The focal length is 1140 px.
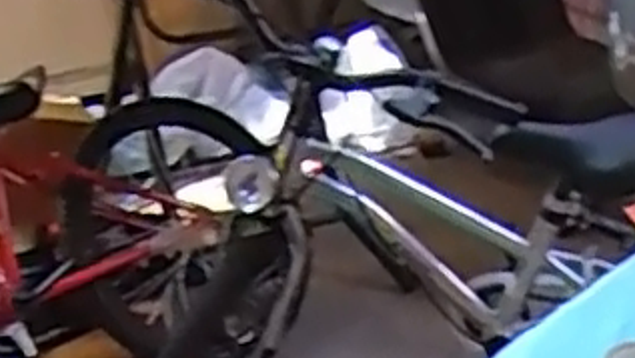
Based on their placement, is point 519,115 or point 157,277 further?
point 157,277

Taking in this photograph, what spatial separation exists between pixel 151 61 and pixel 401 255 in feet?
3.93

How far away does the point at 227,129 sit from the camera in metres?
2.22

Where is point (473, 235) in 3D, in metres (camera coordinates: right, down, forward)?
(0.227, 0.082, 1.666)

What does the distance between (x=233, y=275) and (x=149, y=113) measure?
18.78 inches

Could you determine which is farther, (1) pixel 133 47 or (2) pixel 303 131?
(1) pixel 133 47

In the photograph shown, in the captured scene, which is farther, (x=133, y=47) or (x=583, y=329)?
(x=133, y=47)

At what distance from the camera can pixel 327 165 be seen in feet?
5.28

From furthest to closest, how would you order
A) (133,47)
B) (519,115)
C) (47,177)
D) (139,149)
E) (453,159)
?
(453,159) → (139,149) → (133,47) → (47,177) → (519,115)

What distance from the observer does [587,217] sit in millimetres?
1628

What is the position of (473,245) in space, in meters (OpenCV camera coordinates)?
(0.229, 0.097, 1.680)

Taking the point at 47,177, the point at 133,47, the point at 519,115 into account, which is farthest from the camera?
the point at 133,47

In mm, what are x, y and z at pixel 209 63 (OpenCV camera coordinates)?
(-275, -295, 2897)

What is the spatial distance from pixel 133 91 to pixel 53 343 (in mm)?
800

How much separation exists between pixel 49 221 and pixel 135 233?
162 millimetres

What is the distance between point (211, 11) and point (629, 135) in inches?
36.99

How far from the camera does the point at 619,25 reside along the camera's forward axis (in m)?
2.58

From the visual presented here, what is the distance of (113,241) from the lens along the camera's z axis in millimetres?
1991

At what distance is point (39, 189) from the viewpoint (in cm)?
197.3

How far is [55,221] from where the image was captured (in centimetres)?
204.4

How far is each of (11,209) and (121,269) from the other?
22.9 centimetres

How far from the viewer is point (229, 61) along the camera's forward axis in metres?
2.95

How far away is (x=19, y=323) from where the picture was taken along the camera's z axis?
1.86m
